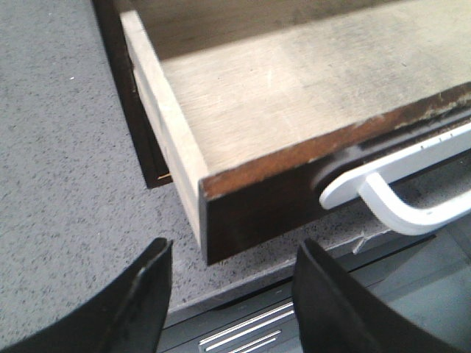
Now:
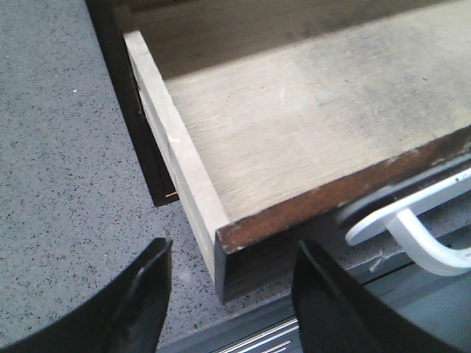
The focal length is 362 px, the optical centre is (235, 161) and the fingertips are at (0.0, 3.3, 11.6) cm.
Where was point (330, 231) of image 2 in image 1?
[306, 196]
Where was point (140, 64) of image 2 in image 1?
[134, 41]
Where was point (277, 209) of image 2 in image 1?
[254, 163]
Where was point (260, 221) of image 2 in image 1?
[239, 173]
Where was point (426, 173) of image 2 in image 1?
[393, 141]
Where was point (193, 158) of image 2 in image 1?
[182, 124]
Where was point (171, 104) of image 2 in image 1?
[163, 77]
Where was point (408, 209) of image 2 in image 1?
[377, 173]
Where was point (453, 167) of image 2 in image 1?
[419, 136]
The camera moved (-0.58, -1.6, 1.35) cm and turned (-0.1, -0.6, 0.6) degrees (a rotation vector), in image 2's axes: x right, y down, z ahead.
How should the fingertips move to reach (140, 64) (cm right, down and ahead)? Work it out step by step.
Match in image 1: (134, 41)
Lens distortion: small
With the camera's turn undone = (134, 41) rotated by (0.1, 0.6, -0.6) degrees = (137, 42)
Disparity in y = 42 - 64 = -22 px
Pixels from centre = 42 - 161 = -119 px
Depth = (focal length * move down - pixels from centre * move ahead) / disparity = (362 * (-1.6) - (-119) * 1.35) / (-22) = (-579.2 - (-160.65)) / (-22) = -418.55 / (-22) = 19.0 cm
Right of the camera = (x - centre x) * depth / focal length = (140 - 235) * 19.0 / 362 = -5.0 cm
Down from the camera = (y - centre y) * depth / focal length = (64 - 161) * 19.0 / 362 = -5.1 cm
Offset = (right, down, depth) - fingertips = (-5.0, -5.1, 19.0) - (0.0, 3.3, 11.6) = (-5.0, -8.4, 7.4) cm
Would closing now pinch that exact spot? no
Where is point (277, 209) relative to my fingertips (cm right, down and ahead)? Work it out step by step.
Match in image 1: (254, 163)
Lens distortion: small
With the camera's turn undone = (254, 163) rotated by (0.1, 0.6, -0.6) degrees = (258, 162)
Disparity in y = 162 - 209 = -47 px
Pixels from centre = 162 - 161 = 1 px
Depth = (focal length * move down - pixels from centre * move ahead) / disparity = (362 * (-1.6) - 1 * 1.35) / (-47) = (-579.2 - 1.35) / (-47) = -580.55 / (-47) = 12.4 cm
Right of the camera = (x - centre x) * depth / focal length = (277 - 235) * 12.4 / 362 = 1.4 cm
Down from the camera = (y - centre y) * depth / focal length = (209 - 161) * 12.4 / 362 = 1.6 cm
Offset = (right, down, depth) - fingertips = (1.4, 1.6, 12.4) - (0.0, 3.3, 11.6) = (1.4, -1.7, 0.8) cm
Would closing now pinch that exact spot? maybe
